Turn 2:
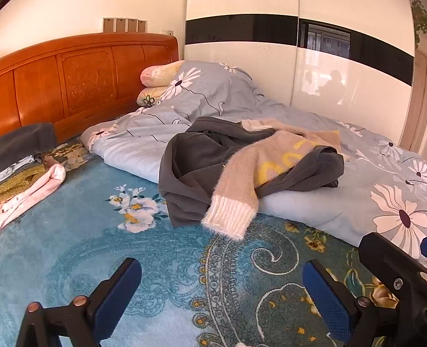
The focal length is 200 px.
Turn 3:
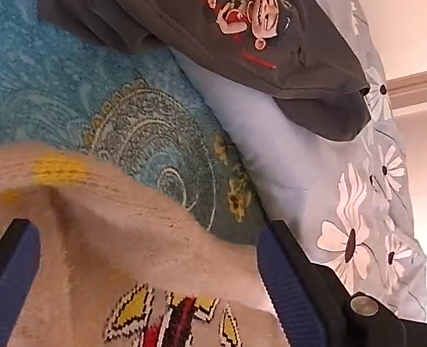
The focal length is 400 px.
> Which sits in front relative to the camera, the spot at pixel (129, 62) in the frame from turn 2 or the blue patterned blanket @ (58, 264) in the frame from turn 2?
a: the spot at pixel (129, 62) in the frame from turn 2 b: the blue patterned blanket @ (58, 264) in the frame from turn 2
b
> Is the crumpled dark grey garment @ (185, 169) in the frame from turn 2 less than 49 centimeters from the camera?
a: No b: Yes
b
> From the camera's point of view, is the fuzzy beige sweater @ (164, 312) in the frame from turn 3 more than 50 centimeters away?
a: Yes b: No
b
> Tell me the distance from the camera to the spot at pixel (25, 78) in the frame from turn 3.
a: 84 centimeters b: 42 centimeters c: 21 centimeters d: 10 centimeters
c
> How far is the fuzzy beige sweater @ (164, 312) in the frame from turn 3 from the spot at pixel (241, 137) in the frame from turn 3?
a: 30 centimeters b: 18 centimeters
b
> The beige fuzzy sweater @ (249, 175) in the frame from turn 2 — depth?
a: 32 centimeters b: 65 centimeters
a
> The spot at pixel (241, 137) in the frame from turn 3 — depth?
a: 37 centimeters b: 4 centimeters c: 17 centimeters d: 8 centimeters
a
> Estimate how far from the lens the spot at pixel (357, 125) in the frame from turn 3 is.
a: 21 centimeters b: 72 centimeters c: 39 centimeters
c
